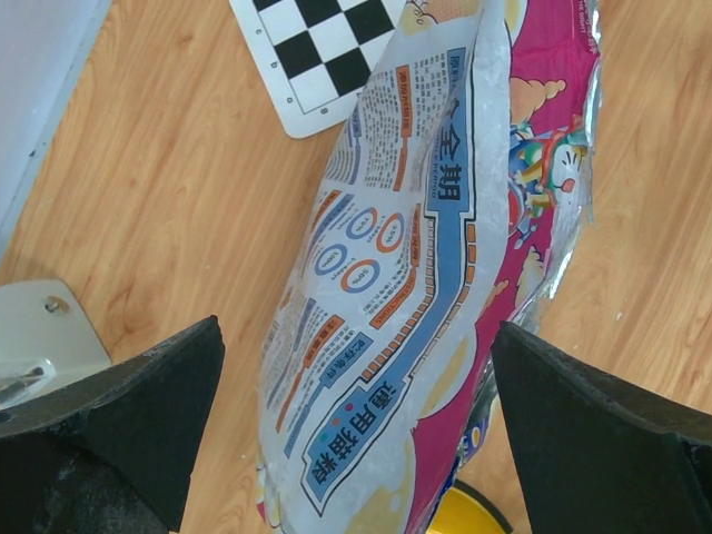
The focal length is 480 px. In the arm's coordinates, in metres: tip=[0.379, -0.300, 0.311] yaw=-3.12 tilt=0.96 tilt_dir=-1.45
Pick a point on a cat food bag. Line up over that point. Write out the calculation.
Cat food bag: pixel (452, 200)
Spot straight below the gripper: (380, 319)
Error right in the picture ≈ 0.032 m
Error up in the picture ≈ 0.052 m
Picture right, in the arm's axes = (cos(yaw), sin(yaw)) = (cos(-3.12), sin(-3.12)) = (-1.000, -0.022)
Picture up, in the arm's axes = (-sin(yaw), cos(yaw)) = (0.022, -1.000)
Move = error right * picture right + error up * picture up = 0.032 * (-1.000, -0.022) + 0.052 * (0.022, -1.000) = (-0.031, -0.053) m
New position = tip + move = (0.379, -0.300) + (-0.031, -0.053) = (0.348, -0.353) m
Length of the move = sqrt((-0.031)^2 + (-0.053)^2) = 0.061 m
Already lined up (within 0.02 m)? 0.061 >= 0.02, so no
